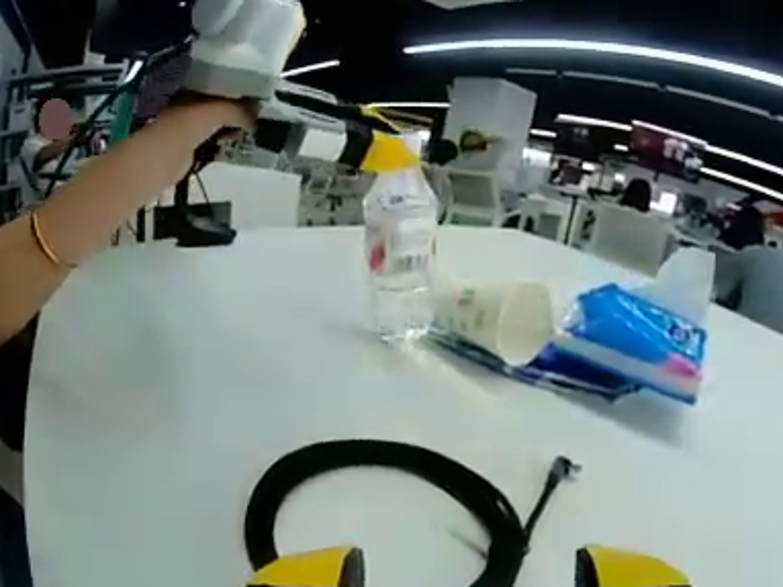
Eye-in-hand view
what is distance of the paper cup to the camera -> 352 millimetres
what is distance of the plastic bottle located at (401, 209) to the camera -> 312 millimetres
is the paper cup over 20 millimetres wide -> yes
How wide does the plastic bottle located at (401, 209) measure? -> 54 millimetres
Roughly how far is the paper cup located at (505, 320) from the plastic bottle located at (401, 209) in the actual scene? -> 122 millimetres
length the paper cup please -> 102 millimetres
